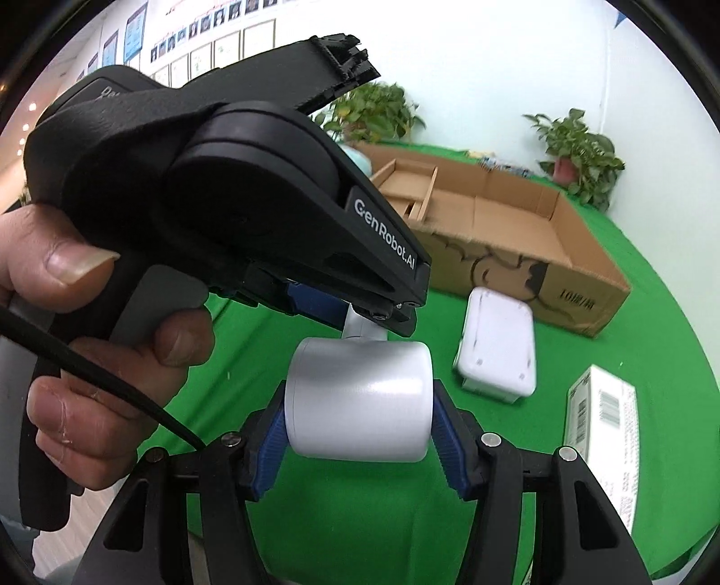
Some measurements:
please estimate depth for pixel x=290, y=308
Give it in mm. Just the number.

144

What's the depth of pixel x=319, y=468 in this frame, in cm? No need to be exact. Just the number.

16

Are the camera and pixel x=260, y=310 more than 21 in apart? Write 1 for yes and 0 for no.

0

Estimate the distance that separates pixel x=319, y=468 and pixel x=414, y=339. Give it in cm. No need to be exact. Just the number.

14

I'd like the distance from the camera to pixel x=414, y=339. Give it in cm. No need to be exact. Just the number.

24

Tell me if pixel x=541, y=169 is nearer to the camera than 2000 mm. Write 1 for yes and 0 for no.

1

